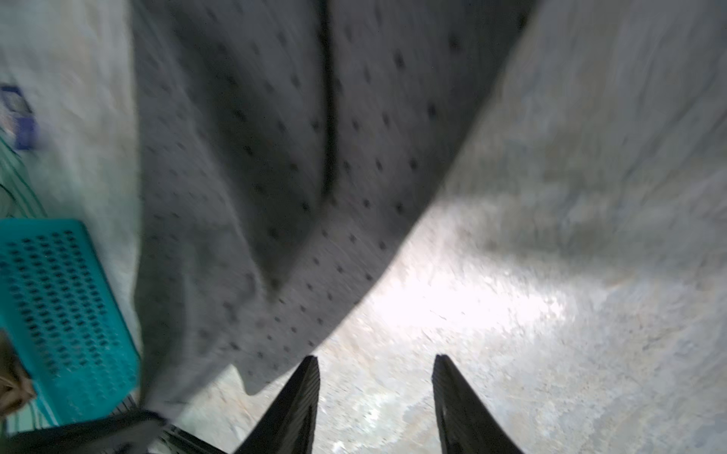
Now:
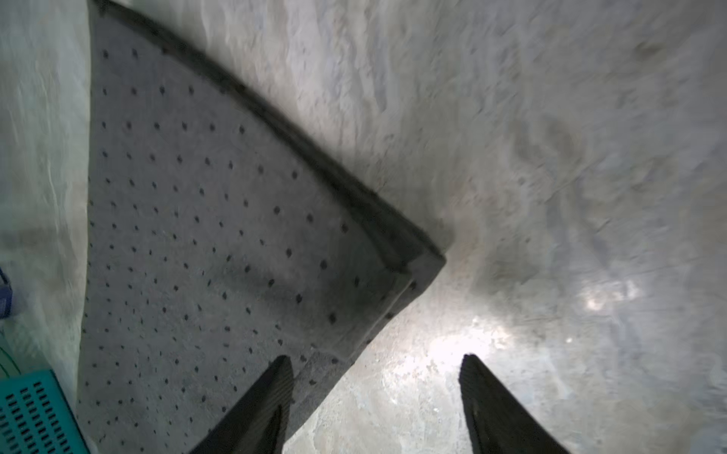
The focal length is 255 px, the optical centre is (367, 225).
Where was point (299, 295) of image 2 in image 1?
moved
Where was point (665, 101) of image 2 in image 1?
out of view
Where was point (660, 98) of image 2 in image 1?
out of view
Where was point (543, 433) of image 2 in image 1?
on the gripper
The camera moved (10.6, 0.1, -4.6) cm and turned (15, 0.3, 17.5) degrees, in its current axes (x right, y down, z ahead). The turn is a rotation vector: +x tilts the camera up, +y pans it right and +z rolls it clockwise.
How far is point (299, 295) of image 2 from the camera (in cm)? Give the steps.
Match in image 1: it moved, so can't triangulate
Estimated depth ~ 15.2 cm
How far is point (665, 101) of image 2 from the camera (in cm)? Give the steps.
Match in image 1: out of view, so can't triangulate
Estimated depth ~ 8.7 cm
